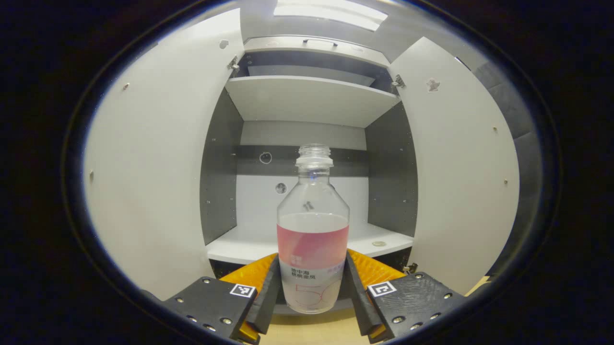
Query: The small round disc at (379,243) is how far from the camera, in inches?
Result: Looks like 12.8 in.
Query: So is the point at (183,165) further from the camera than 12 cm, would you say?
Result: Yes
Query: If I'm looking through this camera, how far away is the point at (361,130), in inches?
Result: It's 23.6 in away.
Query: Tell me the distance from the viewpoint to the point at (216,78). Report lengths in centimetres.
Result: About 23.8 cm from the camera.
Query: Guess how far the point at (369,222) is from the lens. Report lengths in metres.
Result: About 0.539 m.
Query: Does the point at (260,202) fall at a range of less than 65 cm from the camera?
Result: Yes
